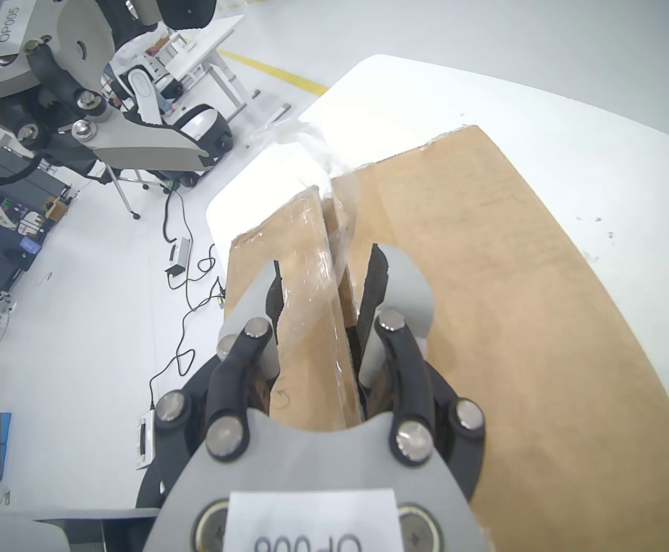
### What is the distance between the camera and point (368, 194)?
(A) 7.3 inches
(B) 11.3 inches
(A) 7.3 inches

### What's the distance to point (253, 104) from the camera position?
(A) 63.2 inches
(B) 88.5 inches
(B) 88.5 inches

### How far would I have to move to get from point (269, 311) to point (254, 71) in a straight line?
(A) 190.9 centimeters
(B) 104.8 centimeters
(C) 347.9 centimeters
(C) 347.9 centimeters

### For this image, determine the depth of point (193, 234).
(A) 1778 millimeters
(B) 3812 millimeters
(A) 1778 millimeters

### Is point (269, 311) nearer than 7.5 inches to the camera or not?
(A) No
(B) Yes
(B) Yes

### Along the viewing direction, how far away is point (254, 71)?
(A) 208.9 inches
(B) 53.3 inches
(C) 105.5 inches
(C) 105.5 inches

